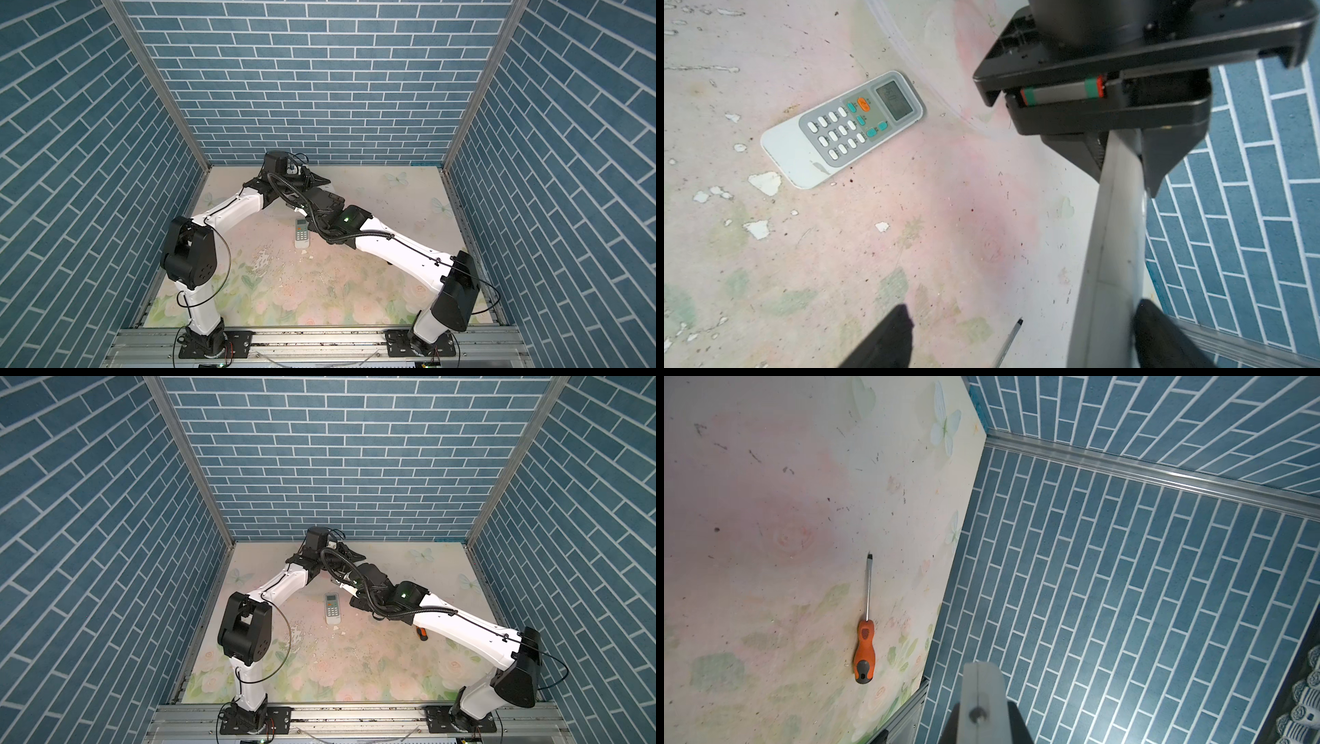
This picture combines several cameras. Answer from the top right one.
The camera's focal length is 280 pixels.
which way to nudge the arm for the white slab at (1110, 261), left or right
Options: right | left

right

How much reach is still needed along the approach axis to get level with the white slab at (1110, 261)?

0.007 metres

